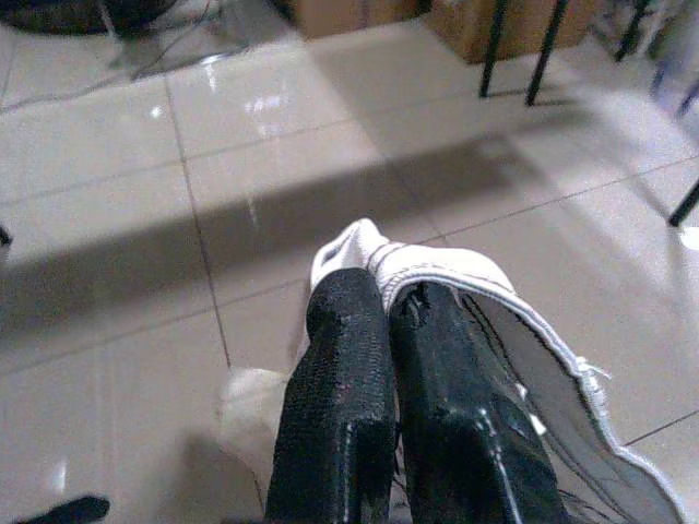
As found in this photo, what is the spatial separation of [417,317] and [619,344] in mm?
988

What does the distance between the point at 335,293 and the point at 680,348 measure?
3.476 feet

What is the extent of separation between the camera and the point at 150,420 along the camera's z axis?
0.85 metres

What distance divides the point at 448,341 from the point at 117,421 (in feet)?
3.13

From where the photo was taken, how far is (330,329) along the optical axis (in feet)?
0.23

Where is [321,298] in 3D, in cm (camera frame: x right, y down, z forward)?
(-0.6, 0.7, 7.8)

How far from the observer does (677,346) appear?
89.8cm

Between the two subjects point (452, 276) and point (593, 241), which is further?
point (593, 241)

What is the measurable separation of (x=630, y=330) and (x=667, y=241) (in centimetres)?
28.7

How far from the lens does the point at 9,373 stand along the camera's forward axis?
0.90m

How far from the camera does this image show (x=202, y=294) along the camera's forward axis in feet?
3.28

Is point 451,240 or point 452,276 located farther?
point 451,240

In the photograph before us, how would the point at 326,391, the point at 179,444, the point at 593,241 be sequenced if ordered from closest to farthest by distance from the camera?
the point at 326,391
the point at 179,444
the point at 593,241

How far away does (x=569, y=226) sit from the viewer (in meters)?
1.09

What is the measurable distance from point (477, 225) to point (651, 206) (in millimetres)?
444

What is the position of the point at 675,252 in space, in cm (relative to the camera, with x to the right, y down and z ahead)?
(73.6, -1.4, 103.3)

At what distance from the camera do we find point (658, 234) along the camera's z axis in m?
1.07

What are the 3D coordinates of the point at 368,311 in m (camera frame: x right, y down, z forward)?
(0.002, 0.009, 0.073)

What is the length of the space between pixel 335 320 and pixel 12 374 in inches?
43.14

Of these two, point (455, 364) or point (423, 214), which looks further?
point (423, 214)

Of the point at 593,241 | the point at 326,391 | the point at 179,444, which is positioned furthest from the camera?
the point at 593,241

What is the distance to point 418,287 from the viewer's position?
8.1 centimetres

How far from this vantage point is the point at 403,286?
0.08 meters
